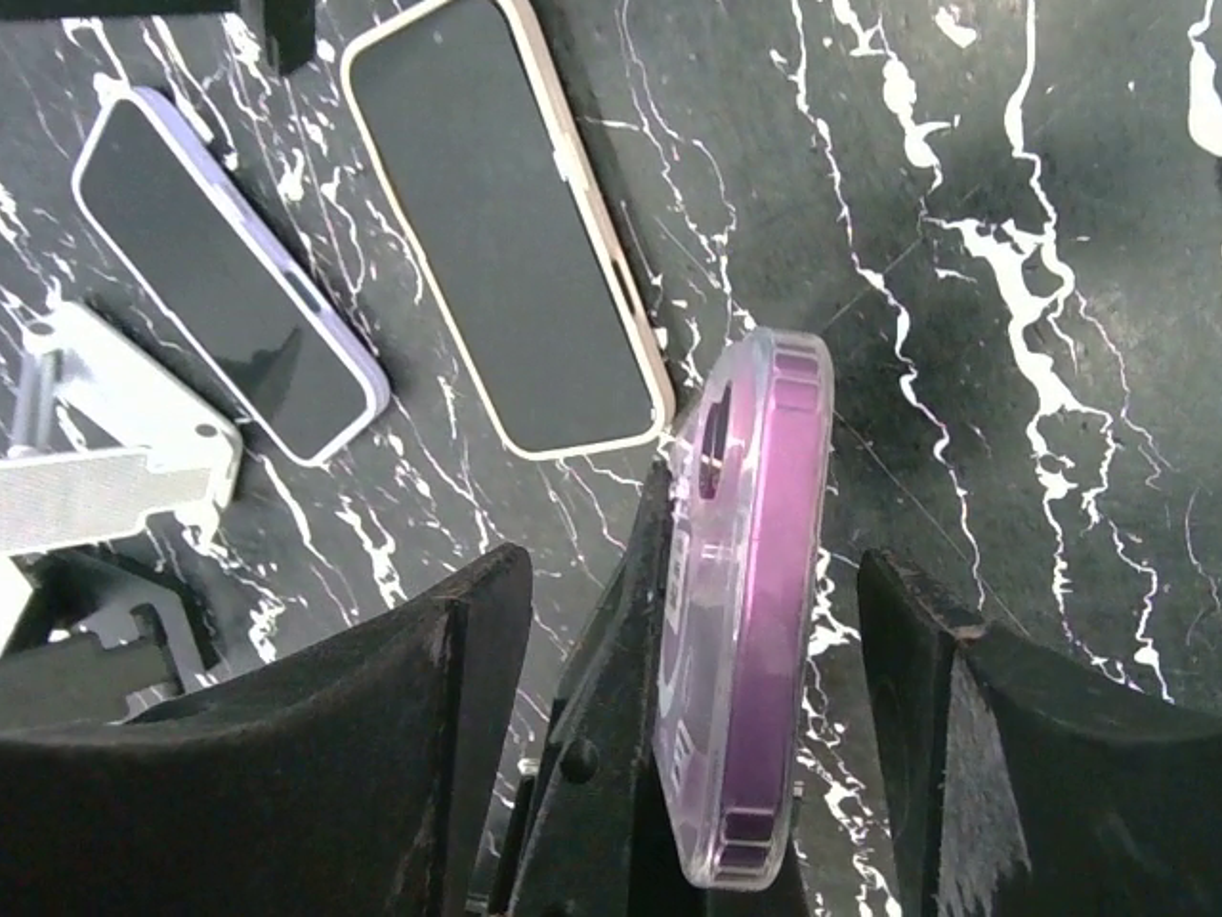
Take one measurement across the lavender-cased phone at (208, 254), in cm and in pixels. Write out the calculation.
Physical size ≈ 15.4 cm
Edge pixels: (97, 121), (356, 432)
Apparent size = √((356 - 97)² + (432 - 121)²) = 405 px
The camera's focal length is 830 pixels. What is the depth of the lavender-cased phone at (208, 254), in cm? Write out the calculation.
Distance from the camera = focal length × physical size / apparent size = 830 × 15.4 / 405 = 31.6 cm
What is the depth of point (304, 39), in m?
0.153
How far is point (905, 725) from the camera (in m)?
0.111
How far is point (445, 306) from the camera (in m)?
0.298
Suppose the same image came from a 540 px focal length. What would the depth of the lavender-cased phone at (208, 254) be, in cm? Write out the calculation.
Distance from the camera = focal length × physical size / apparent size = 540 × 15.4 / 405 = 20.5 cm
